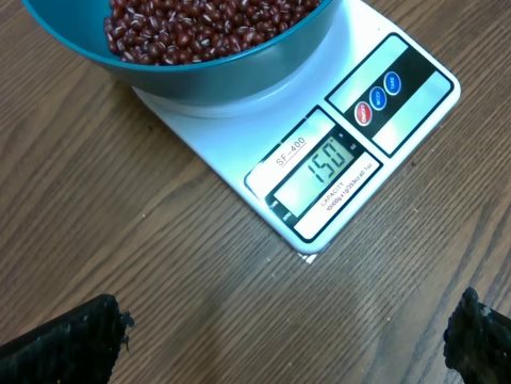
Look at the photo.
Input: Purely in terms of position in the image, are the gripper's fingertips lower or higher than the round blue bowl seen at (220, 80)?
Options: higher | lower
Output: lower
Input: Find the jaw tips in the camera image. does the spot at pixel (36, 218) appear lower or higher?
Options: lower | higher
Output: higher
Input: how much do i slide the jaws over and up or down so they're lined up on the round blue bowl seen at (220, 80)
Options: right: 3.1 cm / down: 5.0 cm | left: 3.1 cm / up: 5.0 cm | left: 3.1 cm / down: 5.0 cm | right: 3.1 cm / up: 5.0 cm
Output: left: 3.1 cm / up: 5.0 cm
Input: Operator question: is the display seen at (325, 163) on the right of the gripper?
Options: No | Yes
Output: Yes
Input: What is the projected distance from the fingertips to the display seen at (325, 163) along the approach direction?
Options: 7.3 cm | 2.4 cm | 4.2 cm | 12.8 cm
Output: 12.8 cm
